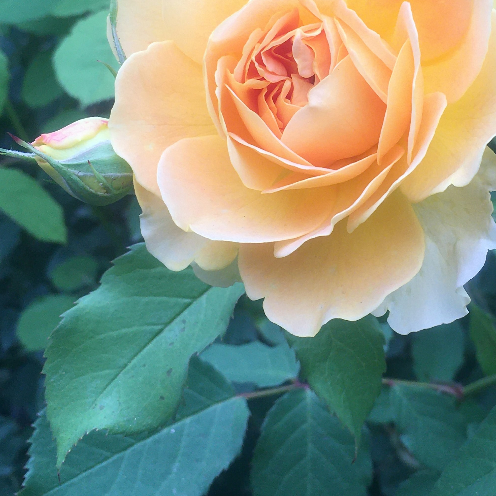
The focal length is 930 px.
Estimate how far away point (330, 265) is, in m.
0.174
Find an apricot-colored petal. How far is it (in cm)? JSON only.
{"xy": [475, 117], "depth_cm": 17.2}
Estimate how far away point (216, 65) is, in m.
0.172
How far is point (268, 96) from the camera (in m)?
0.176
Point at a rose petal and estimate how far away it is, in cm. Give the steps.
Position in the image: (336, 270)
Edges: (252, 297), (422, 236)
Size in the image = √((422 - 252)² + (297 - 236)²) = 181 px
Actual size ≈ 3.3 cm
Distance = focal length · actual size / size in the image = 930 · 3.3 / 181 = 17.0 cm
